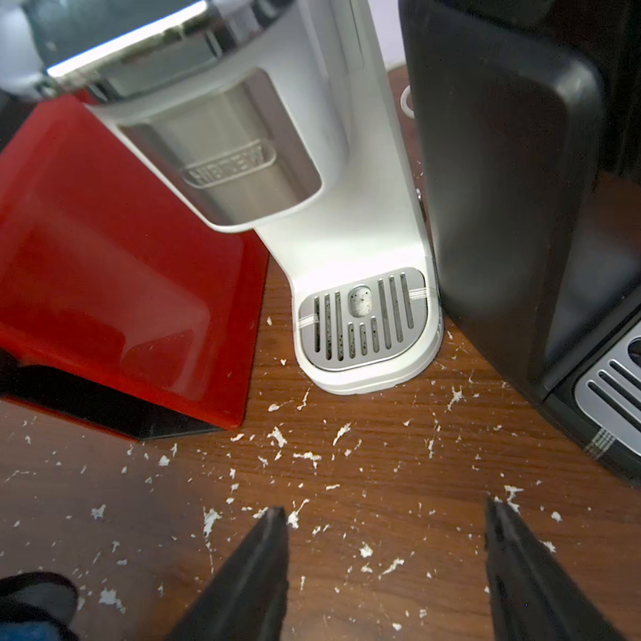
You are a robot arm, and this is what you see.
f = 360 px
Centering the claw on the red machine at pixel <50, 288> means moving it 16 centimeters to the left and 2 centimeters up.
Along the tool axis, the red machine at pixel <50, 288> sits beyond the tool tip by 11 centimeters.
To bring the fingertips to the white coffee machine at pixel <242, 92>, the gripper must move 4 centimeters to the left, 10 centimeters up and 6 centimeters forward.
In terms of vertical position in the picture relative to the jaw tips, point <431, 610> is further down.
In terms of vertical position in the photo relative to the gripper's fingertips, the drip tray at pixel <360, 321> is further up.
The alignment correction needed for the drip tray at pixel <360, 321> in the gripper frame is 1 centimeter to the left and 3 centimeters down.
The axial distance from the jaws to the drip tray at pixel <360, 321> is 18 centimeters.
